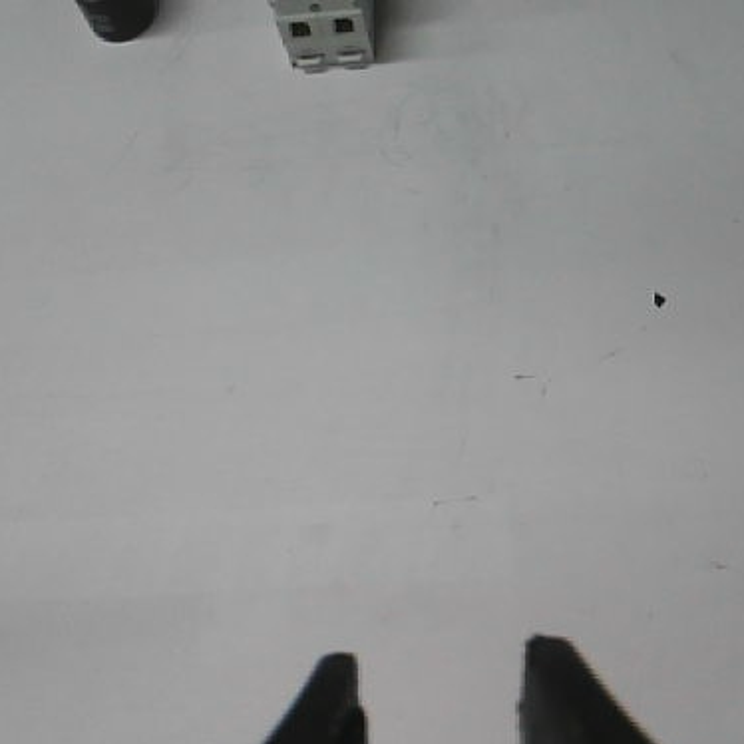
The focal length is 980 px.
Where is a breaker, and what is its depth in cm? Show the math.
Position in the image: (327, 34)
Endpoints: (281, 36), (372, 36)
Apparent size = 372 - 281 = 91 px
Physical size: about 3.7 cm
Depth = focal length * physical size / apparent size = 980 * 3.7 / 91 = 39.8 cm
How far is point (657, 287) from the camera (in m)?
0.359
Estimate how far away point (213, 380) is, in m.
0.364
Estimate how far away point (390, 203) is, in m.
0.385
